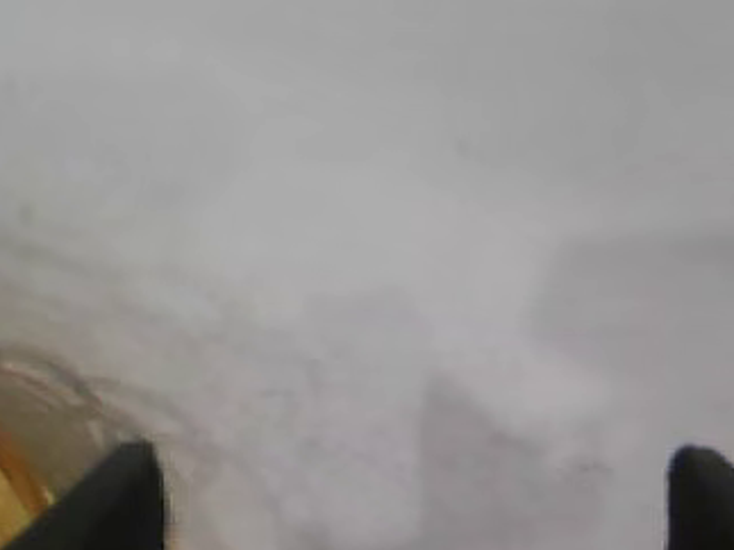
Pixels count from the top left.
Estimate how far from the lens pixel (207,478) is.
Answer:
about 288 mm
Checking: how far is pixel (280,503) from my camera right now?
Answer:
about 280 mm
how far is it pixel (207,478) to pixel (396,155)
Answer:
about 91 mm
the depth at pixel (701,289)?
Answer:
about 253 mm
